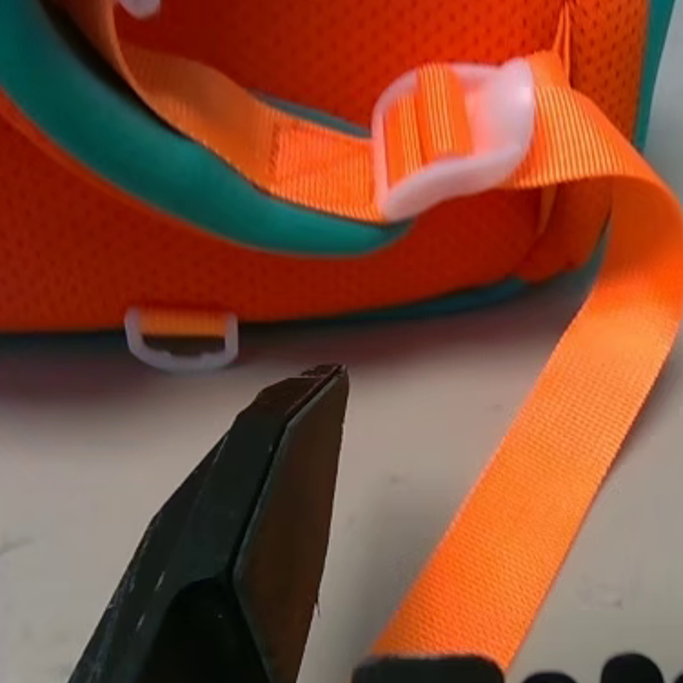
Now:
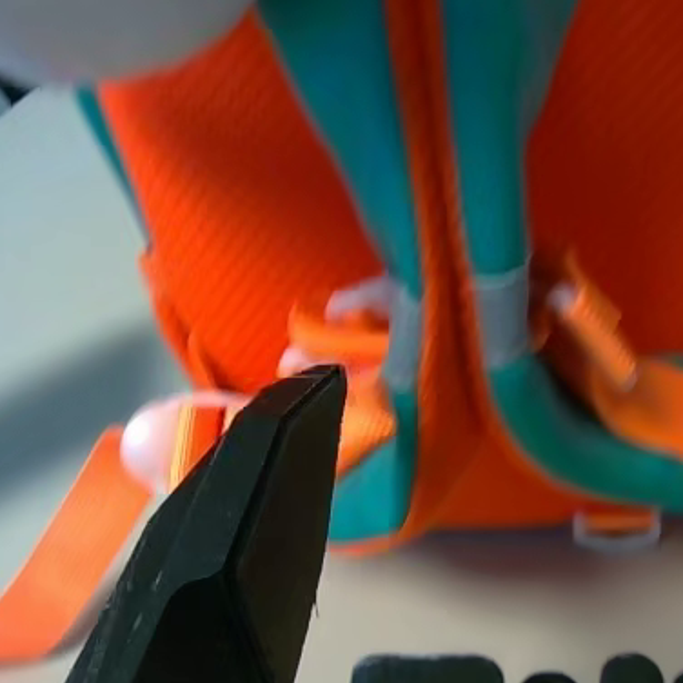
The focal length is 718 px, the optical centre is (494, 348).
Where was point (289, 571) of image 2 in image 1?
on the gripper
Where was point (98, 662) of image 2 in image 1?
on the gripper
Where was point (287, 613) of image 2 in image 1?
on the gripper
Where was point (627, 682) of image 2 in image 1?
on the gripper
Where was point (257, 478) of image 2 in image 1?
on the gripper
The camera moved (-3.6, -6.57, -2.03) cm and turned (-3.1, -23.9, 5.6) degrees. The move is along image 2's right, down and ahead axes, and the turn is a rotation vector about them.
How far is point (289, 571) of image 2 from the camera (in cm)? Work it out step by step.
Same point in image 1: it moves with the camera, so can't triangulate
Estimated depth ~ 9.2 cm
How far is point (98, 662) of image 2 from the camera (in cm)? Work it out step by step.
Same point in image 1: it moves with the camera, so can't triangulate
Estimated depth ~ 6.5 cm
